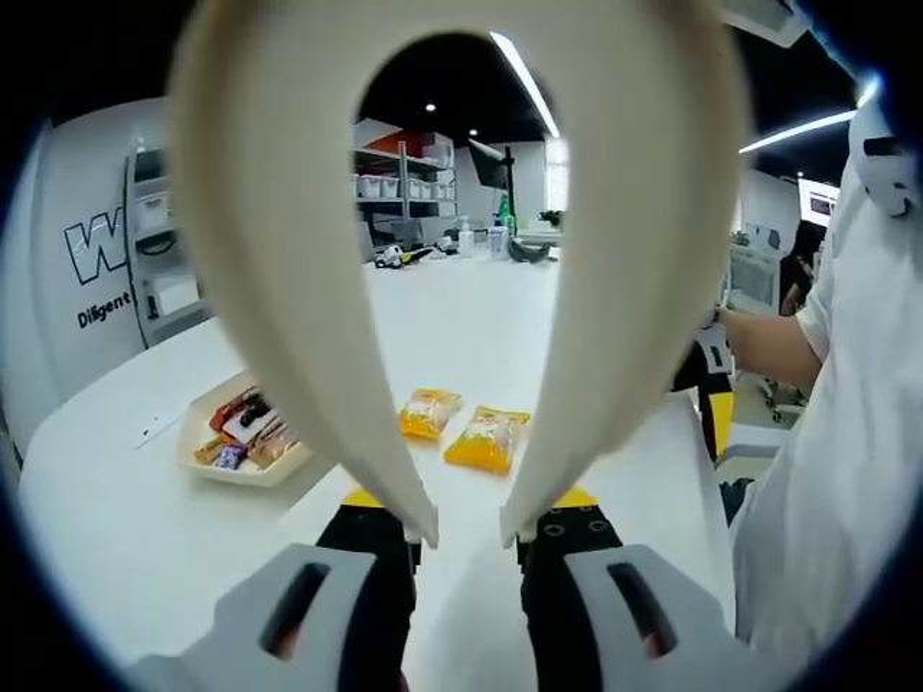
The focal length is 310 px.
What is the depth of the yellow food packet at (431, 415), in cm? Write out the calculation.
True size ≈ 4.0 cm
Edges: (410, 399), (445, 425)
Apparent size = √((445 - 410)² + (425 - 399)²) = 44 px
Distance from the camera = focal length × true size / apparent size = 310 × 4.0 / 44 = 28.2 cm
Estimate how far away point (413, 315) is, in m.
0.576
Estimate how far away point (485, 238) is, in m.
1.585
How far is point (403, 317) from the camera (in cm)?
56.5
